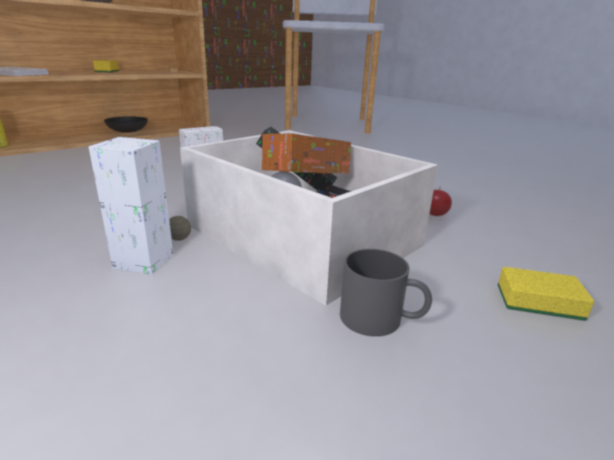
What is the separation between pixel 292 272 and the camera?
0.645 metres

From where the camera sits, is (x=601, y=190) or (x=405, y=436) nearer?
(x=405, y=436)

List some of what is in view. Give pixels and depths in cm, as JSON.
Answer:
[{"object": "box", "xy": [133, 202], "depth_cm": 61.9}, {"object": "sponge", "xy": [545, 294], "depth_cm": 59.4}, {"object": "ball", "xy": [179, 228], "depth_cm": 76.1}, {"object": "mug", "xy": [375, 297], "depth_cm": 52.0}]

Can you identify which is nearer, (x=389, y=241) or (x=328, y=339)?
(x=328, y=339)

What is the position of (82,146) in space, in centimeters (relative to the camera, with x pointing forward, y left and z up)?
(143.8, 81.7, 30.3)

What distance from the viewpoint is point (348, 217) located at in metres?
0.576

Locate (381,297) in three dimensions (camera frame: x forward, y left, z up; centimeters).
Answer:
(51.9, -9.7, -8.8)

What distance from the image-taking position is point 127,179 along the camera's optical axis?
1.980 feet

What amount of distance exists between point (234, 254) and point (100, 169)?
267 mm

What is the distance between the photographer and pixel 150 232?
0.653 metres

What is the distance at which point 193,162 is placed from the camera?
76.6 cm

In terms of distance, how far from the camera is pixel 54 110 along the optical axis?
154.7 cm

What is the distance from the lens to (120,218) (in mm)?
636

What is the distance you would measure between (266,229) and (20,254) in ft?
1.508

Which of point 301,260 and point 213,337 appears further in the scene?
point 301,260

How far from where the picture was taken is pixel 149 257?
0.657m

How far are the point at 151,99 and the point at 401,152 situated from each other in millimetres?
1127

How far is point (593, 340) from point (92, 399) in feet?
2.135
